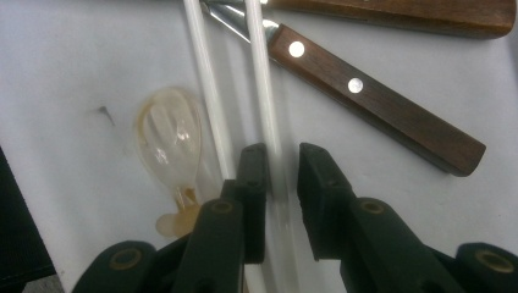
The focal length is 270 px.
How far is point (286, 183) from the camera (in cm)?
9.9
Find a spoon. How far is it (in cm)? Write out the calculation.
Location: (167, 128)
Edges: (164, 88), (174, 234)
Size in pixels = sqrt((174 - 164)^2 + (234 - 88)^2) = 146 px
Actual size: about 6.3 cm
Distance = focal length * actual size / size in pixels = 270 * 6.3 / 146 = 11.7 cm
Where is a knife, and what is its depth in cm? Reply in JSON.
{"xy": [425, 133], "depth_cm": 10.6}
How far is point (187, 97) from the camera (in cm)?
11.2
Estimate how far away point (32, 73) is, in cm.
10.9
